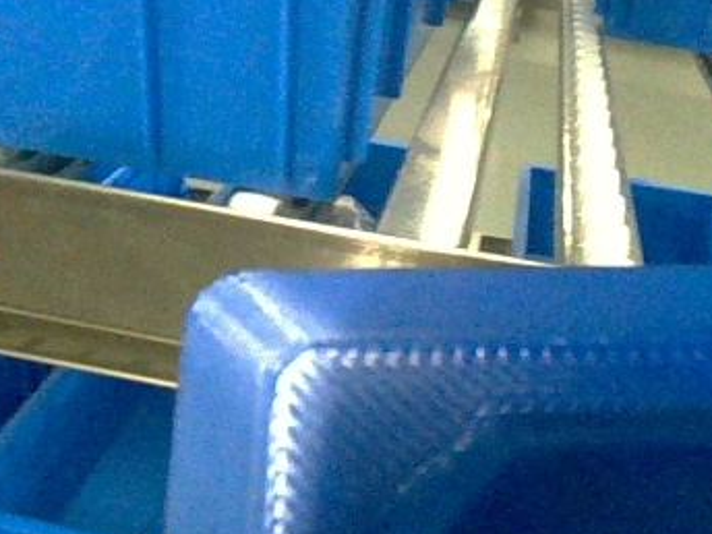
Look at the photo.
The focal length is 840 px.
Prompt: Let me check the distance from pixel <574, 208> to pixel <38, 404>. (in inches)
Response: I get 22.6 in.

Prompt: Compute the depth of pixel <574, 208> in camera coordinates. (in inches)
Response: The camera is 17.8 in from pixel <574, 208>.

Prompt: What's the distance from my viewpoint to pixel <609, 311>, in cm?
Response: The depth is 6.5 cm.

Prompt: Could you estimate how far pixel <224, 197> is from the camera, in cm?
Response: 39.7 cm.

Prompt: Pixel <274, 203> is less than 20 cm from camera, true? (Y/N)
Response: N

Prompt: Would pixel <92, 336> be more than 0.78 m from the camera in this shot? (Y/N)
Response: N

